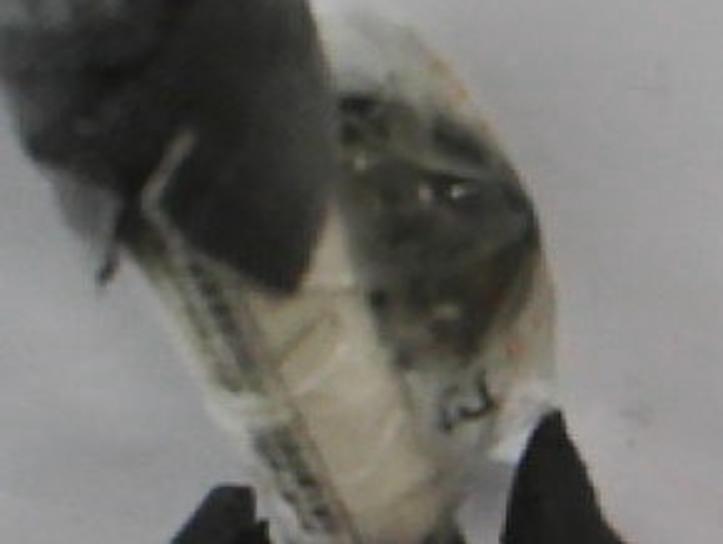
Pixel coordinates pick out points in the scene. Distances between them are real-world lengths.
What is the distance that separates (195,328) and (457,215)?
25 millimetres

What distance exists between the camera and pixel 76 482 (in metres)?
0.16

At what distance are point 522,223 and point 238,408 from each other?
0.097 feet

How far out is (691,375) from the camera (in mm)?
126

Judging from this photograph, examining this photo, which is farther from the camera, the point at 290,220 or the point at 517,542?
the point at 517,542

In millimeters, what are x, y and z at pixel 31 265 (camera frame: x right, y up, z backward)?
(-36, 1, -134)

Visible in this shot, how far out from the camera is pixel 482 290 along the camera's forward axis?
0.10 metres

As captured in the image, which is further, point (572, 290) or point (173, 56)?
point (572, 290)

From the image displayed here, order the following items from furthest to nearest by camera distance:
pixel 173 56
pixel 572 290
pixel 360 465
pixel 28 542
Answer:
1. pixel 28 542
2. pixel 572 290
3. pixel 360 465
4. pixel 173 56

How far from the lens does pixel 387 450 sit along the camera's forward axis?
4.00 inches

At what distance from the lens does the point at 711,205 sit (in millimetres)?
112

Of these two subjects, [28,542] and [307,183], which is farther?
[28,542]

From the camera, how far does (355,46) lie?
106 mm

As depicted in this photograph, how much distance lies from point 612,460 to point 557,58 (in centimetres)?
5.0

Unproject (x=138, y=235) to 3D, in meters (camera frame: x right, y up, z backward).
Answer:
(-0.015, 0.002, -0.084)

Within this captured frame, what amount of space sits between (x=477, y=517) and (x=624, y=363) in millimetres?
31

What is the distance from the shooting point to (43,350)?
142mm

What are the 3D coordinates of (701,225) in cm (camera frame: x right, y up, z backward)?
(3.2, 0.4, -11.4)

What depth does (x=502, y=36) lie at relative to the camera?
106 millimetres

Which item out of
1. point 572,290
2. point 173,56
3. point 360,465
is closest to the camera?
point 173,56

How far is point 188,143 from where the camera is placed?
8.1cm

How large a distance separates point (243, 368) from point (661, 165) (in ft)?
0.14
